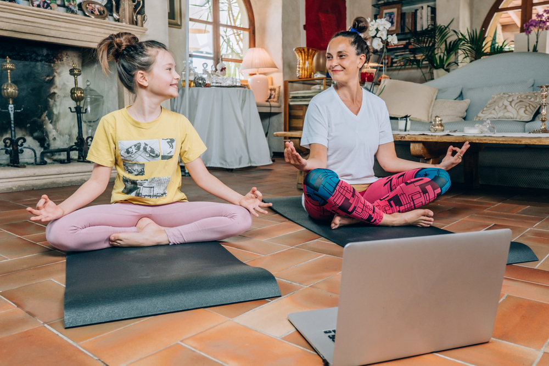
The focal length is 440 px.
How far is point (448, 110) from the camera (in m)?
3.596
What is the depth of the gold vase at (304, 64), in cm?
521.9
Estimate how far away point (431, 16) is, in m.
5.316
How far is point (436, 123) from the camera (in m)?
2.686
